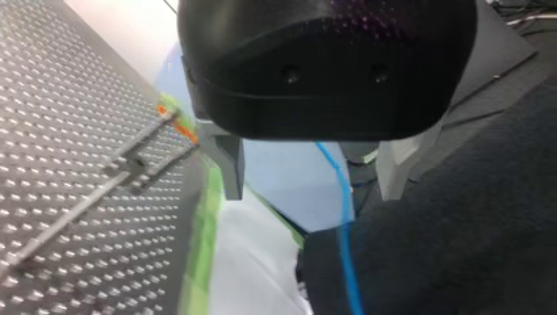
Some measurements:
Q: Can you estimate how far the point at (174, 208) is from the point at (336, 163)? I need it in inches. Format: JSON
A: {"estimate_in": 31.0}
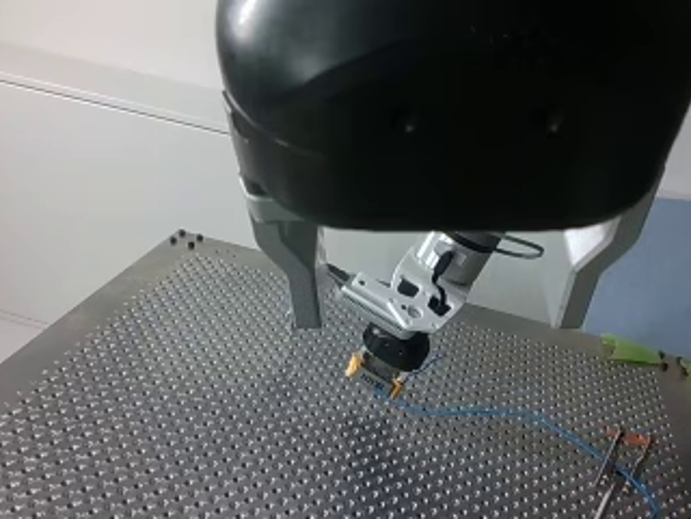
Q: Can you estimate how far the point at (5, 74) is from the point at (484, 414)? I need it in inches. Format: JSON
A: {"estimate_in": 54.4}
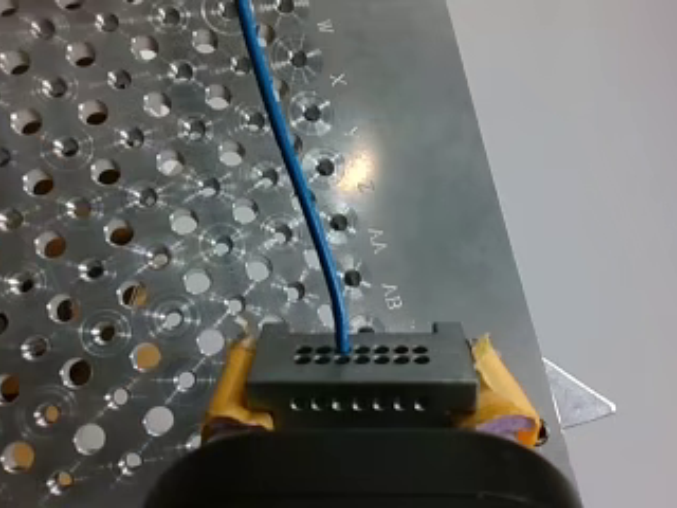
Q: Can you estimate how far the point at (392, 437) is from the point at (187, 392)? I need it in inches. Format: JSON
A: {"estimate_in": 5.0}
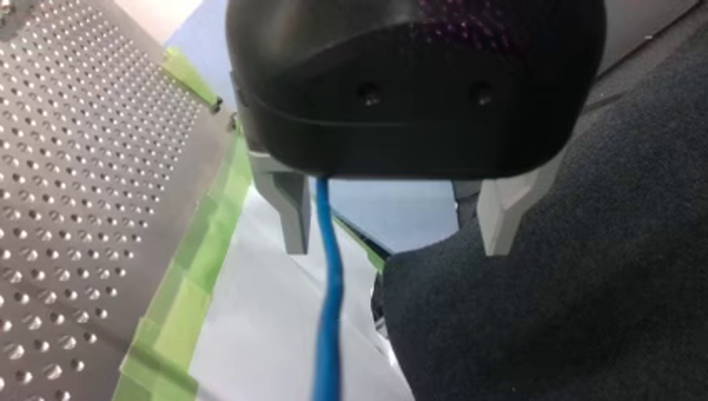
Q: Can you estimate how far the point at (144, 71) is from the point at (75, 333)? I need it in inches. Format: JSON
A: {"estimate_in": 14.5}
